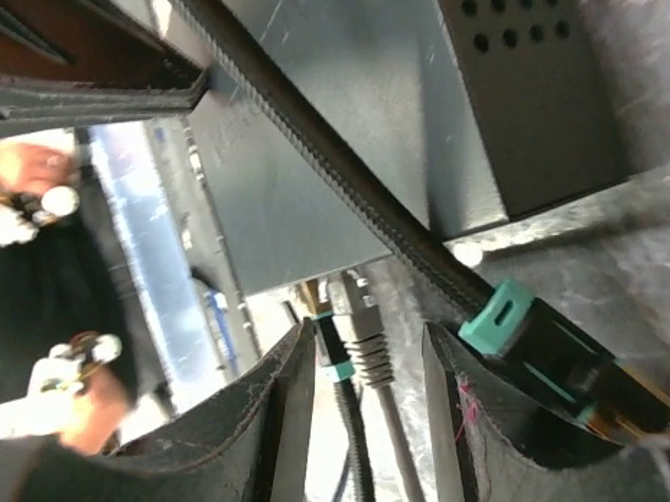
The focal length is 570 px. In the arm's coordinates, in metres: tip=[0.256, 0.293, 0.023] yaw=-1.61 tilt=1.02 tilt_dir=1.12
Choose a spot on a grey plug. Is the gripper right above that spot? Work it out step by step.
Grey plug: at (371, 336)
Where the gripper would land: (371, 340)
Offset right in the image ≈ -0.003 m
Offset up in the image ≈ -0.001 m
Image right, in the arm's axes = (cos(yaw), sin(yaw)) = (cos(-1.61), sin(-1.61)) = (-0.039, -0.999)
Image up, in the arm's axes = (-sin(yaw), cos(yaw)) = (0.999, -0.039)
Move = offset right × image right + offset up × image up = -0.003 × (-0.039, -0.999) + (-0.001) × (0.999, -0.039) = (-0.001, 0.003) m
New position = tip + move = (0.256, 0.293) + (-0.001, 0.003) = (0.255, 0.296) m
Length of the move = √((-0.001)² + 0.003²) = 0.003 m
Lined up (within 0.02 m)? 0.003 < 0.02, so yes
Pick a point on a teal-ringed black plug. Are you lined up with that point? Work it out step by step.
Teal-ringed black plug: at (332, 348)
Where the gripper would land: (371, 340)
Offset right in the image ≈ -0.023 m
Offset up in the image ≈ -0.017 m
Image right, in the arm's axes = (cos(yaw), sin(yaw)) = (cos(-1.61), sin(-1.61)) = (-0.039, -0.999)
Image up, in the arm's axes = (-sin(yaw), cos(yaw)) = (0.999, -0.039)
Move = offset right × image right + offset up × image up = -0.023 × (-0.039, -0.999) + (-0.017) × (0.999, -0.039) = (-0.016, 0.024) m
New position = tip + move = (0.256, 0.293) + (-0.016, 0.024) = (0.240, 0.317) m
Length of the move = √((-0.016)² + 0.024²) = 0.029 m
Lined up (within 0.02 m)? 0.029 ≥ 0.02, so no
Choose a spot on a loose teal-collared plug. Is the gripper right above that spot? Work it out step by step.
Loose teal-collared plug: at (553, 365)
Where the gripper would land: (371, 340)
Offset right in the image ≈ 0.059 m
Offset up in the image ≈ 0.034 m (measured in the arm's xy plane; from this camera angle, the point appears below the landing spot)
Image right, in the arm's axes = (cos(yaw), sin(yaw)) = (cos(-1.61), sin(-1.61)) = (-0.039, -0.999)
Image up, in the arm's axes = (-sin(yaw), cos(yaw)) = (0.999, -0.039)
Move = offset right × image right + offset up × image up = 0.059 × (-0.039, -0.999) + 0.034 × (0.999, -0.039) = (0.032, -0.060) m
New position = tip + move = (0.256, 0.293) + (0.032, -0.060) = (0.288, 0.233) m
Length of the move = √(0.032² + (-0.060)²) = 0.068 m
Lined up (within 0.02 m)? 0.068 ≥ 0.02, so no
